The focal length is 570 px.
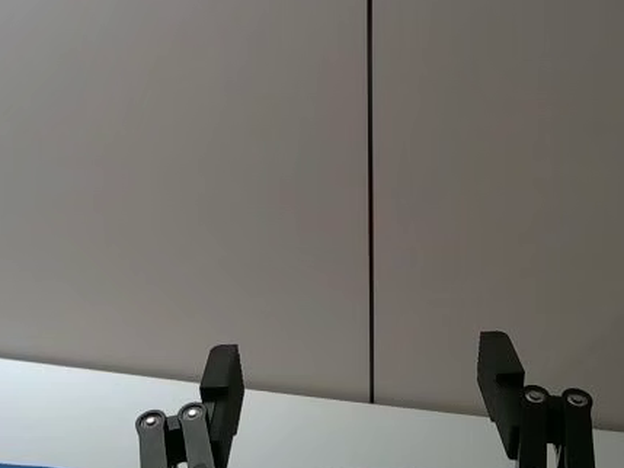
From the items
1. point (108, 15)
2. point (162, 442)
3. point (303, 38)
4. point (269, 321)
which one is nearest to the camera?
point (162, 442)

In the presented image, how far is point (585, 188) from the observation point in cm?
47.3

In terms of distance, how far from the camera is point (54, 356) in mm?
704

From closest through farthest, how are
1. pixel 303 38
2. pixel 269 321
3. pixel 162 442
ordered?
pixel 162 442, pixel 303 38, pixel 269 321

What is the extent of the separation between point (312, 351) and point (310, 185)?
0.590ft

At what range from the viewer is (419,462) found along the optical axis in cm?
51.5

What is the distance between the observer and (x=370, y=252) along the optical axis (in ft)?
1.808

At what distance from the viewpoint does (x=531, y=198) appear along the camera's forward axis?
1.605ft

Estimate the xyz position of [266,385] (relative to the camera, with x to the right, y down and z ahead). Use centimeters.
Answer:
(-4.8, 16.6, 63.6)

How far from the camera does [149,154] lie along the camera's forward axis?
582 millimetres

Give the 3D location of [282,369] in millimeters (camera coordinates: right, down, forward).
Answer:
(-30, 146, 625)

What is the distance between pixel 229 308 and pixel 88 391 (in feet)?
0.591

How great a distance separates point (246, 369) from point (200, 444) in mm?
503

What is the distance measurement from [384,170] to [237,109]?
0.150 m

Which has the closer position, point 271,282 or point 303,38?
point 303,38

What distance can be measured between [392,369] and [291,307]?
0.121m

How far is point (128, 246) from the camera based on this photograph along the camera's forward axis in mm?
626

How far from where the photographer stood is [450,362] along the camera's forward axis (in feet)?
1.857

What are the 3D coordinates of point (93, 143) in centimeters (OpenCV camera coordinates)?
(-22.3, -9.4, 59.5)

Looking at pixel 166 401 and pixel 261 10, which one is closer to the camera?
pixel 261 10

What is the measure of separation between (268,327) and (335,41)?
0.300 metres

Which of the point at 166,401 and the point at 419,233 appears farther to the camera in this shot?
the point at 166,401

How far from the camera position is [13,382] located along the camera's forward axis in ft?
2.156
